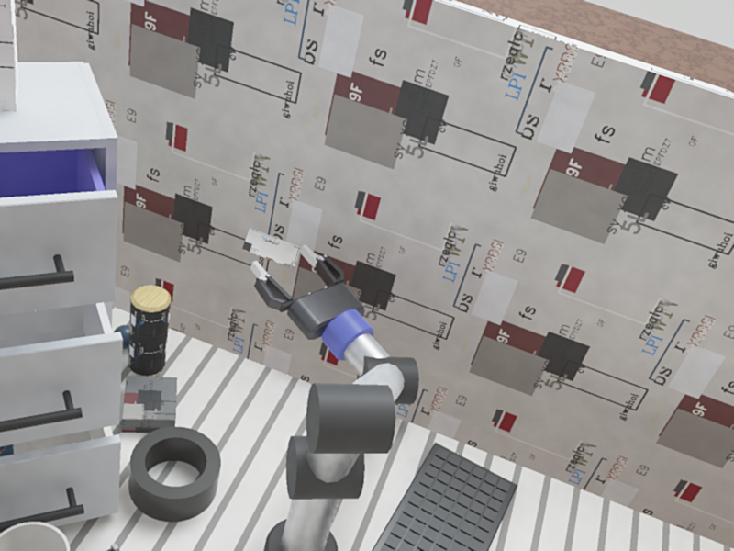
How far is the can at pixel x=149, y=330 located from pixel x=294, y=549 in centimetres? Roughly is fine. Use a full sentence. The can at pixel x=149, y=330 and pixel x=294, y=549 are 37cm apart.
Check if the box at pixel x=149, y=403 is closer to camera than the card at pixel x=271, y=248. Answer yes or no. Yes.
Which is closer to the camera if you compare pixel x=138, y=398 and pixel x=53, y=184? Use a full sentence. Of the two, pixel x=138, y=398 and pixel x=53, y=184, the one nearest the camera is pixel x=53, y=184.
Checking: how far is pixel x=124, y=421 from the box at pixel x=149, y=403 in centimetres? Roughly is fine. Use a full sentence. From pixel x=124, y=421 to the box at pixel x=149, y=403 it is 4cm.
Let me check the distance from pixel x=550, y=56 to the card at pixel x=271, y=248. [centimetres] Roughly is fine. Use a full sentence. The Euclidean distance from pixel x=550, y=56 to the card at pixel x=271, y=248 measures 51cm.
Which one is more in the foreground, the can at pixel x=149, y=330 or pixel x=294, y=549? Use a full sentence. The can at pixel x=149, y=330 and pixel x=294, y=549 differ in depth, and the closer of them is pixel x=294, y=549.
